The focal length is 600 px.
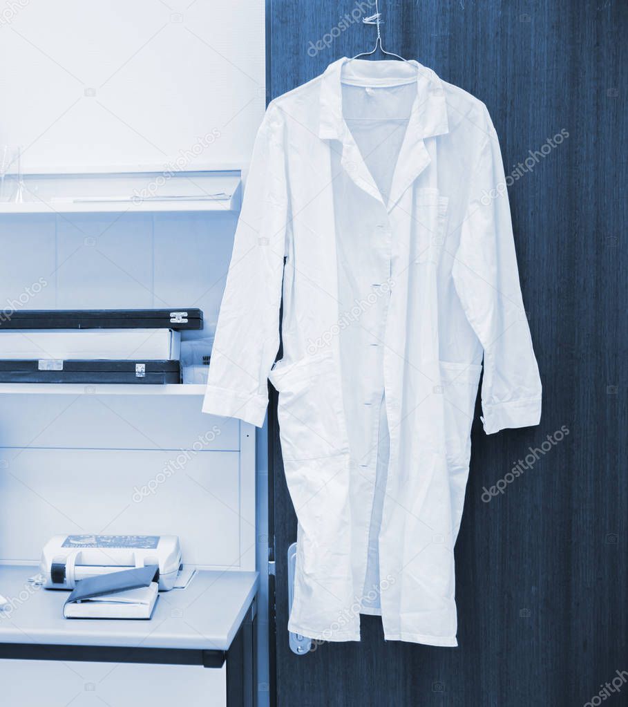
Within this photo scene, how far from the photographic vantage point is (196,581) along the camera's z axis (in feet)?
5.50

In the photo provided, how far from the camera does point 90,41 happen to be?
1853 mm

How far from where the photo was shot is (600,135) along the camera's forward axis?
1440 mm

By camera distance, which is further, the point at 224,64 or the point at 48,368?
the point at 224,64

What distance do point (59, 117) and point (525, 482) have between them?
1.73 m

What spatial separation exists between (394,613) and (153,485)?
32.5 inches

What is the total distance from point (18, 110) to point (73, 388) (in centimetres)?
96

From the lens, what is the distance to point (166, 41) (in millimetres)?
1836

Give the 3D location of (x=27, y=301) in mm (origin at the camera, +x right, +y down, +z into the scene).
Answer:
(-886, -160, 1844)

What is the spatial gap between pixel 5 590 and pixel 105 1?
175 cm

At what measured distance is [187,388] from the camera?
1534 mm

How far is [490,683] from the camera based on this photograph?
1.45 metres

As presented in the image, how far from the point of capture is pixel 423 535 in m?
1.36

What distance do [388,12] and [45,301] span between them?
1.27m

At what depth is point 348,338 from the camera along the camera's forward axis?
4.75 ft

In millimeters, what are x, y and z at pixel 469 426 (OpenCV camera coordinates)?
(372, 175, 1429)

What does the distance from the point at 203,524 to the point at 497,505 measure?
0.86 metres

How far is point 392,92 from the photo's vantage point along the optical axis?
1.49 m

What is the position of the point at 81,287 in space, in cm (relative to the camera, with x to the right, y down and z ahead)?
(-72, -20, 184)

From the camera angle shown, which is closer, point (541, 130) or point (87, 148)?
point (541, 130)

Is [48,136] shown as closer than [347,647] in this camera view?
No
